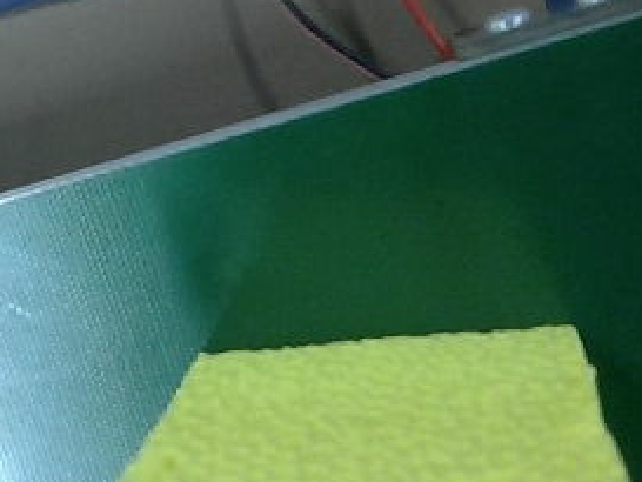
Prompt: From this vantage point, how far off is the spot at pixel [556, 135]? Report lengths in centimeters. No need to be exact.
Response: 16 cm

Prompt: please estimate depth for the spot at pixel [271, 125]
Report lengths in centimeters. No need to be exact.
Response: 16 cm

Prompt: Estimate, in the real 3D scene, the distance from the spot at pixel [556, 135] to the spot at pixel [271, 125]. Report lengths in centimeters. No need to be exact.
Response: 4 cm

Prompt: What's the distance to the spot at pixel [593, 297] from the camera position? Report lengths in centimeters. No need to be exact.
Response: 16 cm

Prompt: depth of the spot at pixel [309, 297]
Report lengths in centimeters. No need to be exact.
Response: 16 cm

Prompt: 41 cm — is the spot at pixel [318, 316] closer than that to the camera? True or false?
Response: true

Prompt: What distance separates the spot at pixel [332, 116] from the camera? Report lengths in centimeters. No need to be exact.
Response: 16 cm

